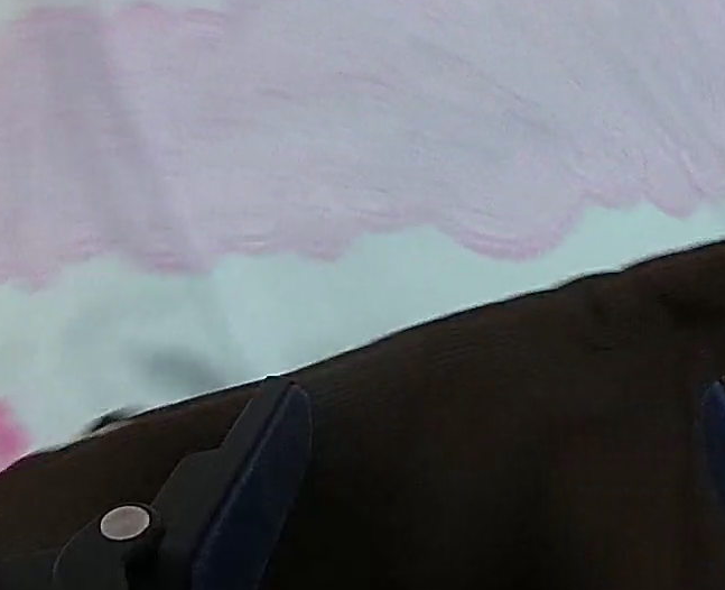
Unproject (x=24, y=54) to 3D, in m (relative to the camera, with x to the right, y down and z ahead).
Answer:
(-0.165, -0.105, 0.284)

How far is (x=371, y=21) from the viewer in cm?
27.5

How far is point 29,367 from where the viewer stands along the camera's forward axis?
257 mm

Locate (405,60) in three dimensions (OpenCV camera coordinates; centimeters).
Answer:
(1.6, -9.6, 27.2)

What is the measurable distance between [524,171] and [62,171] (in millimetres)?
196

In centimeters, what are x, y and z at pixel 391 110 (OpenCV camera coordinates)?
(1.1, -7.4, 27.1)

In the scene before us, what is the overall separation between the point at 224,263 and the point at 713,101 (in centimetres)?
22.8

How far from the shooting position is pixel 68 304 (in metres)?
0.263

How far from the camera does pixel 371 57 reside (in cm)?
27.3

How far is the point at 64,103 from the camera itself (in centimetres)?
27.9

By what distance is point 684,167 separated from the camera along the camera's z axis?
27.4 centimetres

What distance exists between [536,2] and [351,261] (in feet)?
0.452

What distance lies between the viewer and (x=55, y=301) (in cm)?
26.3

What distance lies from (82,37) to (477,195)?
0.633 feet

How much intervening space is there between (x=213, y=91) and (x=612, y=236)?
176 mm

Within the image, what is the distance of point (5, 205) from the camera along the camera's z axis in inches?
10.79

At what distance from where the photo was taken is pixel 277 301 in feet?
0.863

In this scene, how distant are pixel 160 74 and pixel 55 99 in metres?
0.052
